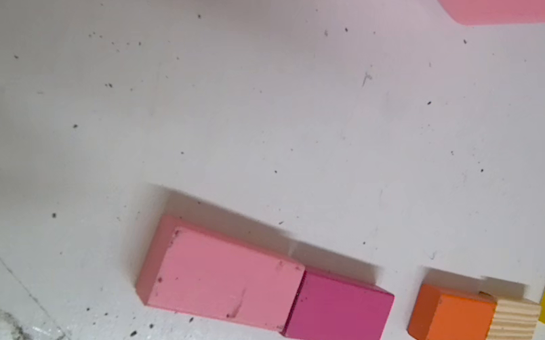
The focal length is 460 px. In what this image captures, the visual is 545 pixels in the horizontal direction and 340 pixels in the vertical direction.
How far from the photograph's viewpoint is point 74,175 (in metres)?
0.153

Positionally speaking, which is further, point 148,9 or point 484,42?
point 484,42

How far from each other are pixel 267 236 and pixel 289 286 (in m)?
0.022

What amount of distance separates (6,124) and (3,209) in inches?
0.95

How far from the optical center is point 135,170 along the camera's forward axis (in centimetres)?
16.2

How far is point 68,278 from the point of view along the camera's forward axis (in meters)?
0.156

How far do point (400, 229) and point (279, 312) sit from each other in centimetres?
8.6

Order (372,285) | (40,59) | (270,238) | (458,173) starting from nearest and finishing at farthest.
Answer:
1. (40,59)
2. (270,238)
3. (372,285)
4. (458,173)

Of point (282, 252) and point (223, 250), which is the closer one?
point (223, 250)

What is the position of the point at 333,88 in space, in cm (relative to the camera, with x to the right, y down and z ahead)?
(2.7, -3.2, 19.9)

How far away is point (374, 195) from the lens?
22.1 cm

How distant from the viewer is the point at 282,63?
0.606 ft

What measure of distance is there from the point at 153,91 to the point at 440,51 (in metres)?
0.145

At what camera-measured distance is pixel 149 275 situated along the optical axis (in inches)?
6.30

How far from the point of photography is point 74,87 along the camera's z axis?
0.150 m

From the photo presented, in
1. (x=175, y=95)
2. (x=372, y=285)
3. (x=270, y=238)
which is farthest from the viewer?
(x=372, y=285)

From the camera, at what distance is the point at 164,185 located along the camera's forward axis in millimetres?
168

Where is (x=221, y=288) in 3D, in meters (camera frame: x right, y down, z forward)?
(-0.019, 0.042, 0.168)

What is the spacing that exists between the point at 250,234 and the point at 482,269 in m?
0.175

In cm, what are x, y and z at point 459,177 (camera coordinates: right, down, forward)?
(10.8, 0.5, 25.2)

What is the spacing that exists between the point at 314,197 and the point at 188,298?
7.1cm

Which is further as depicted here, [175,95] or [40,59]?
[175,95]

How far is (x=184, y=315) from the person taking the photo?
0.587 ft
